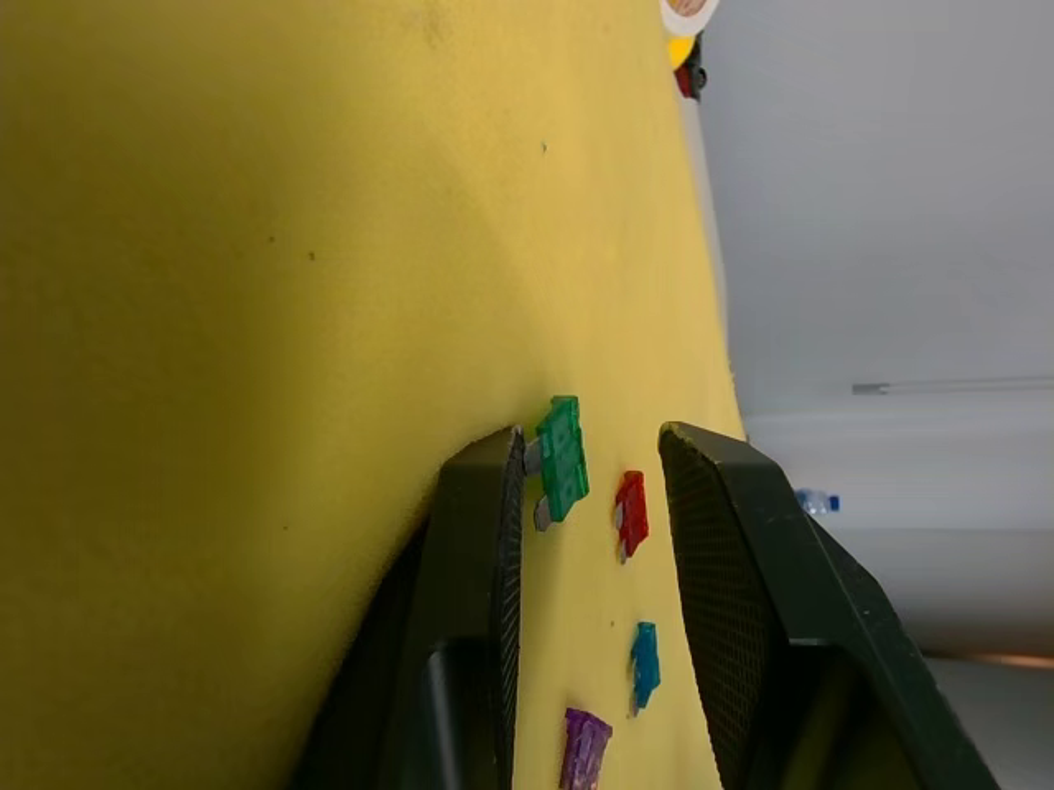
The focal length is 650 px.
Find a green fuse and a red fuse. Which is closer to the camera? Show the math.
Green fuse: pixel (554, 453), depth ≈ 11.0 cm
Red fuse: pixel (631, 511), depth ≈ 16.2 cm
Comparison: 11.0 < 16.2
Closer: green fuse
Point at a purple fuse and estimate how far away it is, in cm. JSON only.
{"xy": [587, 733], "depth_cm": 11.6}
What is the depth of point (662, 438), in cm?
11.3
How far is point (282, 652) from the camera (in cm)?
5.9
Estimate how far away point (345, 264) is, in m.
0.07
